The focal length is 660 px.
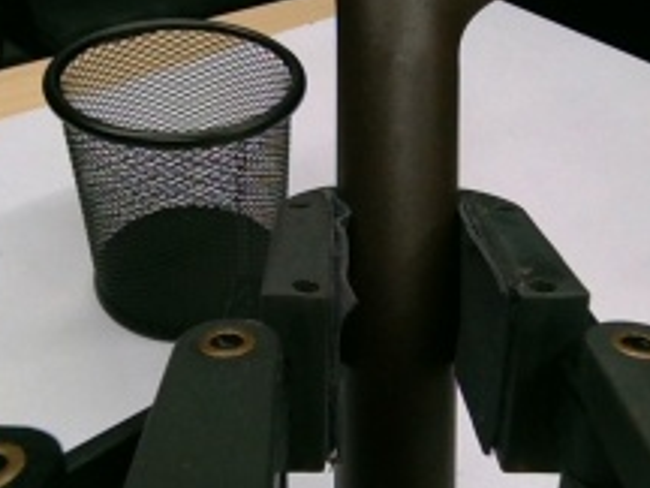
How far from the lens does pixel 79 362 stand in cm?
25.8

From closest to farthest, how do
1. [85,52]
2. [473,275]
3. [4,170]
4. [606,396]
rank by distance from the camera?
1. [606,396]
2. [473,275]
3. [85,52]
4. [4,170]

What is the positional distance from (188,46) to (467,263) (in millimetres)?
214

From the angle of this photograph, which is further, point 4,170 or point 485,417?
point 4,170

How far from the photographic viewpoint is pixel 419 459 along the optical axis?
88 millimetres

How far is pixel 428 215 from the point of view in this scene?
8.8cm

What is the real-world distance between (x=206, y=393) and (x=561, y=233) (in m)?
0.31

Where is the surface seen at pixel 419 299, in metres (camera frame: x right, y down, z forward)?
(0.013, 0.008, 0.088)

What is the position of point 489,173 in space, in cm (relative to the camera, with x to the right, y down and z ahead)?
(9.5, -4.1, 37.5)

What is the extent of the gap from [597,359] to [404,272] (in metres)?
0.03

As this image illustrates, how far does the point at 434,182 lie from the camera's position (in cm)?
8.8

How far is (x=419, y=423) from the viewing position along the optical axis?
8.8cm

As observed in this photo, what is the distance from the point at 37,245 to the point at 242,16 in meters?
0.34

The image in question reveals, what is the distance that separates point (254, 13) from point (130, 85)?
1.111 feet

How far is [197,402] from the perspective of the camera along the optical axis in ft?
0.20

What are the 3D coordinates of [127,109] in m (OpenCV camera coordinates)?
(-0.080, -0.055, 0.271)

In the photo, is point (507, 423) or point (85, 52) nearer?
point (507, 423)

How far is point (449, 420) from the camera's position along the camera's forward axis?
3.60 inches

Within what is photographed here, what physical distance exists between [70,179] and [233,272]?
14.0cm

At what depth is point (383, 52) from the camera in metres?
0.09

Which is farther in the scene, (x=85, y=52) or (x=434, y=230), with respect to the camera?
(x=85, y=52)

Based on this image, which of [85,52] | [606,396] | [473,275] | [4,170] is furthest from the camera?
[4,170]

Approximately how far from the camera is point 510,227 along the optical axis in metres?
0.09
